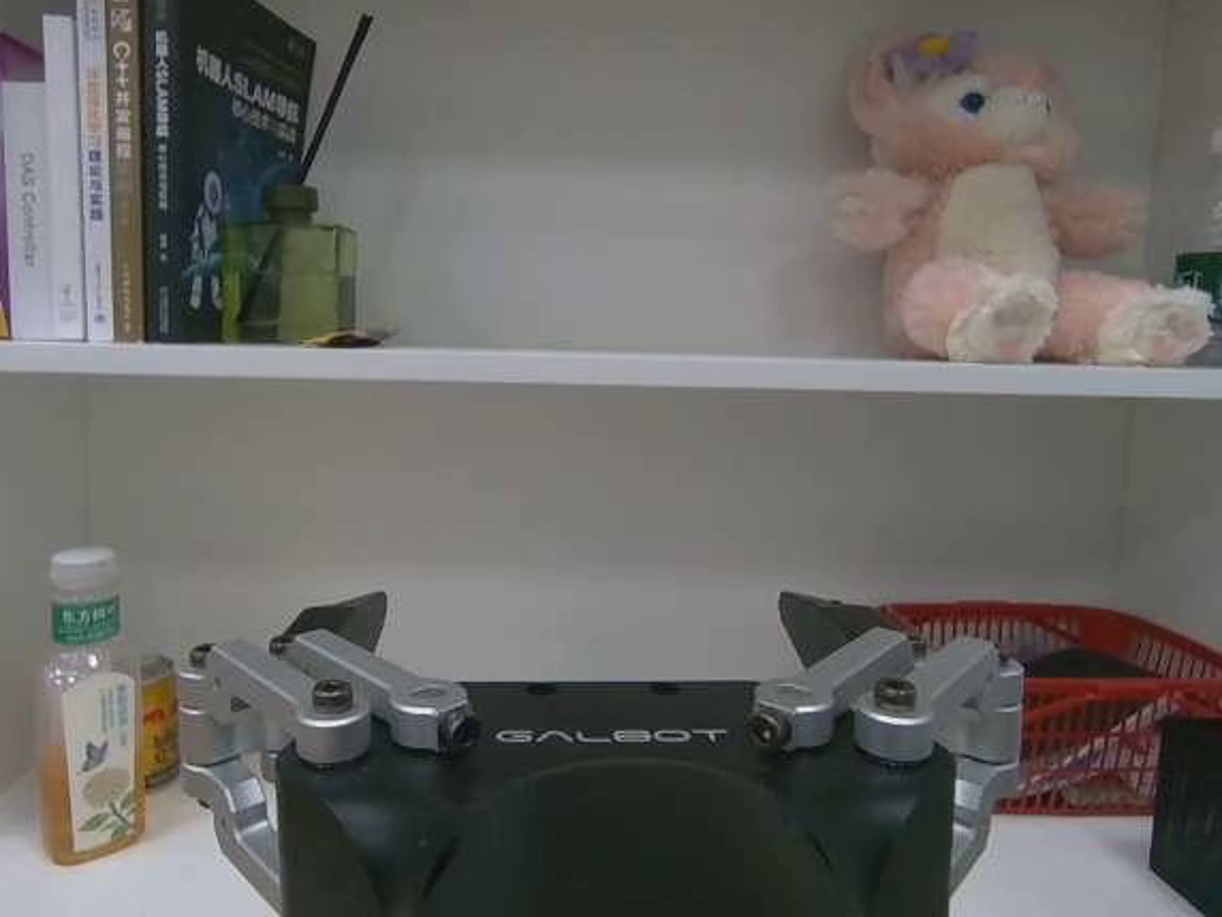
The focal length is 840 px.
The distance between the camera and the pink teddy bear at (962, 201) comes out to 64.4 cm.
A straight line from the pink teddy bear at (962, 201) to the bottle at (90, 680) would be 71.1 cm long.
The physical length of the bottle at (90, 680) comes to roughly 20.7 cm.
